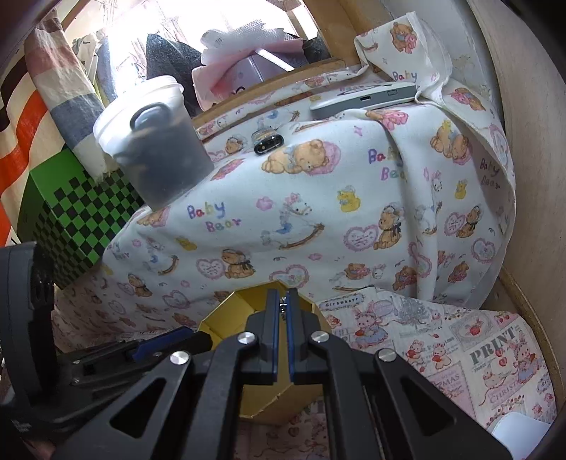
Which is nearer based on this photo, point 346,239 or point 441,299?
point 346,239

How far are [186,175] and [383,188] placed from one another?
6.13 inches

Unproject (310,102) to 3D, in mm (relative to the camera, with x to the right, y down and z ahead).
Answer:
(30, -144, 194)

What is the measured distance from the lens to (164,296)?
0.701 ft

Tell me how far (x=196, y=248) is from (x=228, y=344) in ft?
0.378

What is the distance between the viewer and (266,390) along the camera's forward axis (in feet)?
0.477

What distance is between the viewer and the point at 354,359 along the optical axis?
6.7 centimetres

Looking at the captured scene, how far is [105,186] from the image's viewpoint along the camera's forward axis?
199 mm

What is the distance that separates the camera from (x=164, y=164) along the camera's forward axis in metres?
0.151

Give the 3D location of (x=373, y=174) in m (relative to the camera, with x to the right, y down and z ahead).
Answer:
(0.062, -0.043, 0.133)

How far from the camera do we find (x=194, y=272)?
19.2cm

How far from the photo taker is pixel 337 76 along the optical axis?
0.605 ft

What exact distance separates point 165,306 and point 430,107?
323 mm

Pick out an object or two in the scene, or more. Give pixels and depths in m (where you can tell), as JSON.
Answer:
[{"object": "lighter", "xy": [268, 142], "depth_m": 0.144}, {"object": "translucent tub", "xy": [155, 142], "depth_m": 0.139}, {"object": "thin chain", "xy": [282, 303]}, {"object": "green checkered box", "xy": [78, 212]}]

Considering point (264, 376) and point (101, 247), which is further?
point (101, 247)

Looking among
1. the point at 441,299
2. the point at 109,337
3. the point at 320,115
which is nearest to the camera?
the point at 320,115

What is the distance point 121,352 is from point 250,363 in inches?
5.35

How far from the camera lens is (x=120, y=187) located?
0.741 ft
